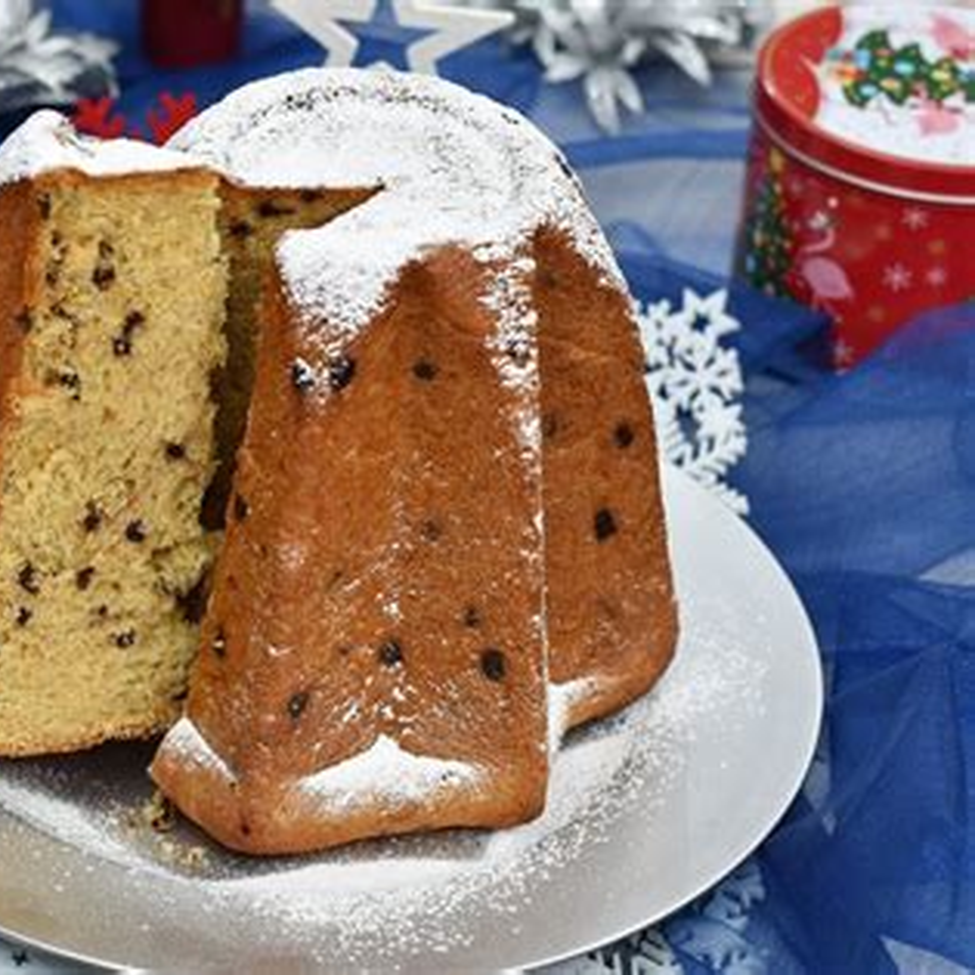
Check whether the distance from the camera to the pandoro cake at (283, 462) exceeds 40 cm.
yes
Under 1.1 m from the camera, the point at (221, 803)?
yes
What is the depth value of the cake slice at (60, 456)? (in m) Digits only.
0.879
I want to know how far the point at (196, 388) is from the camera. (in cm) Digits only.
89.2
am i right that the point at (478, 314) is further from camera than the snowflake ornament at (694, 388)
no
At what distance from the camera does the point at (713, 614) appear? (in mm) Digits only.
954
